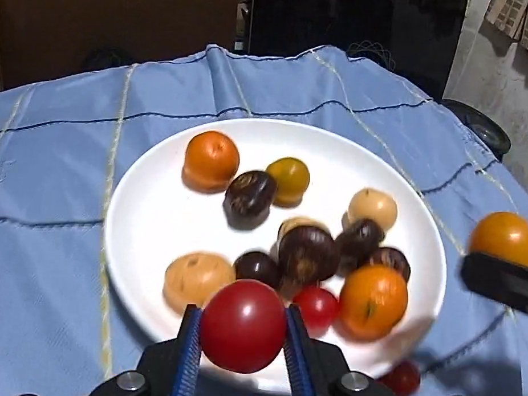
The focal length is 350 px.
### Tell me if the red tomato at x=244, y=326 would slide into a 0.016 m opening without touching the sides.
No.

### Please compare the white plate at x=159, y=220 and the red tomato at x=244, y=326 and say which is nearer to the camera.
The red tomato.

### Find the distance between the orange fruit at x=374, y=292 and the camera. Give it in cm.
Around 19.7 cm.

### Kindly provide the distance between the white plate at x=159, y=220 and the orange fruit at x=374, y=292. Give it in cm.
Around 16.6 cm.

